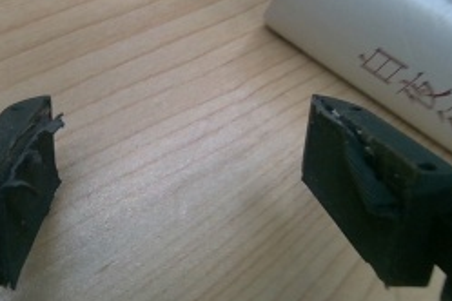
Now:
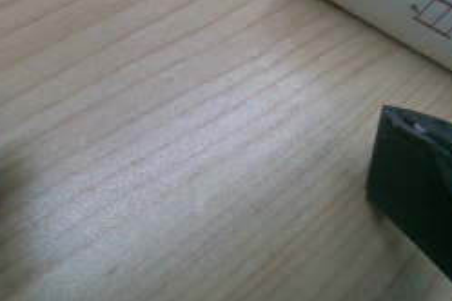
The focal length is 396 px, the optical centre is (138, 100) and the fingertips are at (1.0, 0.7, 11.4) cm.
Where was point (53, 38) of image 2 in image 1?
[56, 61]
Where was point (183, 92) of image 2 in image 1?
[170, 115]
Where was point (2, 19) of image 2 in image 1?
[10, 40]
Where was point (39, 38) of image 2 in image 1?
[43, 60]
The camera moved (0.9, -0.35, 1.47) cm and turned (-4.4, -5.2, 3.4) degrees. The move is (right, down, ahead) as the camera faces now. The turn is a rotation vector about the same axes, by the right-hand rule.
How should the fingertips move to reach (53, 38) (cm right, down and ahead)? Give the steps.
Same point in image 1: (56, 61)
Lens distortion: small
With the camera's turn undone = (56, 61) rotated by (4.4, 5.2, -3.4) degrees = (89, 35)
Shift in x = 89 - 53 = 36 px
Pixels from centre = 89 - 138 = -49 px
Depth = (focal length · move right - pixels from centre · move ahead) / shift = (396 · 0.9 - (-49) · 1.47) / 36 = (356.4 - (-72.03)) / 36 = 428.43 / 36 = 11.9 cm
Right of the camera = (x - centre x) · depth / focal length = (53 - 138) · 11.9 / 396 = -2.6 cm
Down from the camera = (y - centre y) · depth / focal length = (38 - 100) · 11.9 / 396 = -1.9 cm
From the fingertips = (right, down, depth) - fingertips = (-2.6, -1.9, 11.9) - (1.0, 0.7, 11.4) = (-3.6, -2.6, 0.5) cm
Between the fingers? no
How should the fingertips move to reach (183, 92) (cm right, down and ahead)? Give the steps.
Same point in image 1: (170, 115)
Lens distortion: small
With the camera's turn undone = (170, 115) rotated by (4.4, 5.2, -3.4) degrees = (206, 82)
Shift in x = 206 - 183 = 23 px
Pixels from centre = 206 - 138 = 68 px
Depth = (focal length · move right - pixels from centre · move ahead) / shift = (396 · 0.9 - 68 · 1.47) / 23 = (356.4 - 99.96) / 23 = 256.44 / 23 = 11.1 cm
Right of the camera = (x - centre x) · depth / focal length = (183 - 138) · 11.1 / 396 = 1.3 cm
Down from the camera = (y - centre y) · depth / focal length = (92 - 100) · 11.1 / 396 = -0.2 cm
From the fingertips = (right, down, depth) - fingertips = (1.3, -0.2, 11.1) - (1.0, 0.7, 11.4) = (0.3, -0.9, -0.3) cm
Between the fingers? maybe
